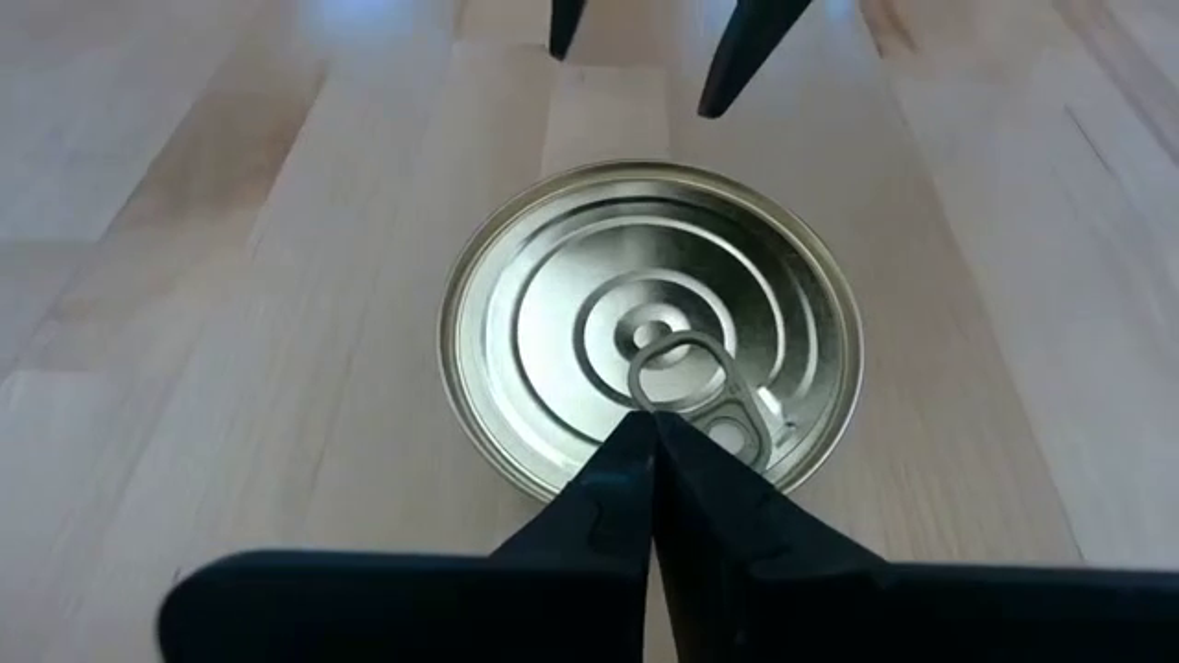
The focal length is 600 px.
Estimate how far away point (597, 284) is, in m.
0.122
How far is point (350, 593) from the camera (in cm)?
3.4
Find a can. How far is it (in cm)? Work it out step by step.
Location: (640, 251)
Edges: (439, 336), (858, 320)
Size in the image = sqrt((858 - 439)^2 + (336 - 320)^2) = 419 px
True size: about 8.3 cm
Depth = focal length * true size / size in the image = 600 * 8.3 / 419 = 11.9 cm
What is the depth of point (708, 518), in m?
0.069
